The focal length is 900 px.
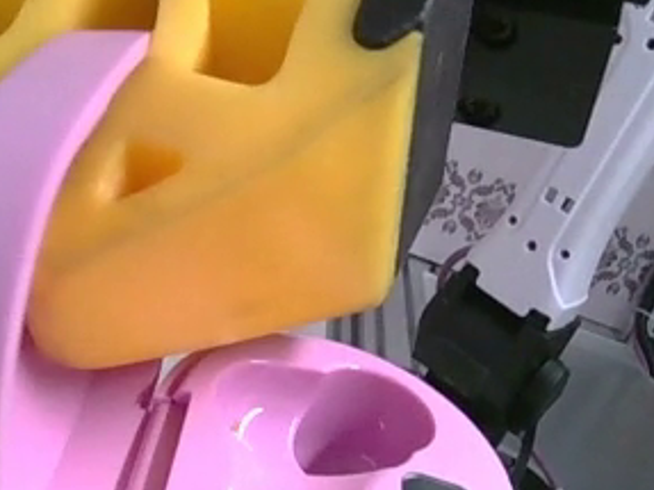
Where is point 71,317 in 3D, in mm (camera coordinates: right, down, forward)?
(-21, 6, 75)

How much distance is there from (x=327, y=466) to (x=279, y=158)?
40mm

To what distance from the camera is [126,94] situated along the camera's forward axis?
0.251 feet

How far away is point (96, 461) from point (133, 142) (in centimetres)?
2.9

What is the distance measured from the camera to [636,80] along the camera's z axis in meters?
0.452

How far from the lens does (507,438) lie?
0.648 metres

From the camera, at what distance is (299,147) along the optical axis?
0.245ft

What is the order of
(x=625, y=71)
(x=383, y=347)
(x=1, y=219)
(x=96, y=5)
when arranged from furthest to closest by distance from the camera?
(x=383, y=347) → (x=625, y=71) → (x=96, y=5) → (x=1, y=219)

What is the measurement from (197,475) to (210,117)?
1.31 inches

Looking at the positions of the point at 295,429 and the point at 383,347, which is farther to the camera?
the point at 383,347

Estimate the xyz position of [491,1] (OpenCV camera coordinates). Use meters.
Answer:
(0.024, -0.036, 0.132)

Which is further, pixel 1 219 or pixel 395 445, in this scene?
pixel 395 445

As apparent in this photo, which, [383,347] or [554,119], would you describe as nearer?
[554,119]

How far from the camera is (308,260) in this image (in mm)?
86

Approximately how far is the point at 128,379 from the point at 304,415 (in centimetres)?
1.9

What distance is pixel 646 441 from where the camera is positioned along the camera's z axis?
0.741 m

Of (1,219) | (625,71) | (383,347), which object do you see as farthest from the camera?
(383,347)

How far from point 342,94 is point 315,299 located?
0.079ft

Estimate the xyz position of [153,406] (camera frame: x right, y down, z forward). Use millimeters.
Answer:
(-18, 16, 91)

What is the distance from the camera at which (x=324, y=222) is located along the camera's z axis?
0.271 ft

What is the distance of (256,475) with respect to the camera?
86 mm

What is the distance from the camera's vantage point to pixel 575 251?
48.4cm
